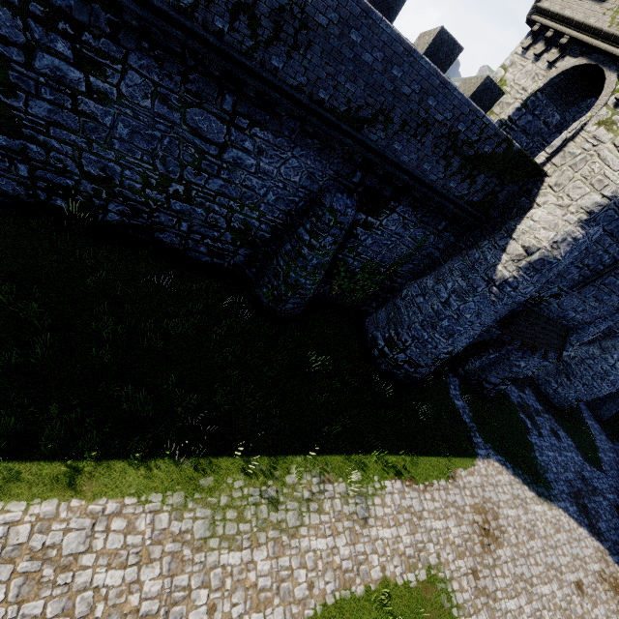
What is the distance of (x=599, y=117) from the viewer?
11.0m

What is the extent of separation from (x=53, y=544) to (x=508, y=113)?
2121 centimetres

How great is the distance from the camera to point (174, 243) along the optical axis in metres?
13.0

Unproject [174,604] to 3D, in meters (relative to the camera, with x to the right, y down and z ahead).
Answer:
(-3.09, 6.77, 7.09)

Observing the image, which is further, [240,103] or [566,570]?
[566,570]

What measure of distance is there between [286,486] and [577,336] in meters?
17.8

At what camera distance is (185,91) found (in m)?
8.84

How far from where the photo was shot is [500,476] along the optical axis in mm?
16188

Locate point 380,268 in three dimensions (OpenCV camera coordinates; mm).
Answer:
(3637, -2103, 15836)

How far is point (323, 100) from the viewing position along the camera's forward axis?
902 centimetres

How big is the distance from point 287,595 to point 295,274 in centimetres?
1030

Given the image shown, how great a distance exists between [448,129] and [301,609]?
1484 centimetres

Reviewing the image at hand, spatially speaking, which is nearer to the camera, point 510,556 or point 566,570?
point 510,556

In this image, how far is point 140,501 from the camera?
7.83 m

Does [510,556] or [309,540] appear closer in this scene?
[309,540]

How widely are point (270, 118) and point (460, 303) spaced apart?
1030 centimetres

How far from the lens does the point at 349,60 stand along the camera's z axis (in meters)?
8.34

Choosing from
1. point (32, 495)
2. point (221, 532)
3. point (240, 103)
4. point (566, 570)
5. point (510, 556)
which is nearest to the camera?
point (32, 495)

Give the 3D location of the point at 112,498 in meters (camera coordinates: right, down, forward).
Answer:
(-4.83, 4.64, 7.60)

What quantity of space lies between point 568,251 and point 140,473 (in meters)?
15.4

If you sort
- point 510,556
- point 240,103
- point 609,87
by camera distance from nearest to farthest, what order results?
point 240,103 → point 609,87 → point 510,556

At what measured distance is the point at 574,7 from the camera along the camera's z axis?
39.8 feet

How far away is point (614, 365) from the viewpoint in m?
23.4
